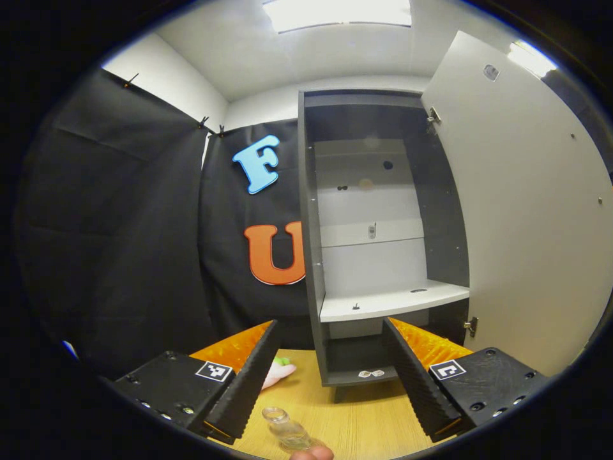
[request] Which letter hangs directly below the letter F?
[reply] The letter U
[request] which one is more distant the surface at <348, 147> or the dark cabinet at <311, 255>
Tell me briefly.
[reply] I think the surface at <348, 147>.
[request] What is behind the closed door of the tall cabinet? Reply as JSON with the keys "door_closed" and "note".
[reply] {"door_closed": false, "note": "The cabinet door is open, and shelves can be seen inside."}
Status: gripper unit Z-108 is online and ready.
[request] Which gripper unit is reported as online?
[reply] Z-108
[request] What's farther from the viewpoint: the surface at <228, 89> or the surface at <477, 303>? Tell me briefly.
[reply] That would be the surface at <228, 89>.
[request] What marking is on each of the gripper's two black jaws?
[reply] Each jaw has a square black-and-white marker on it.
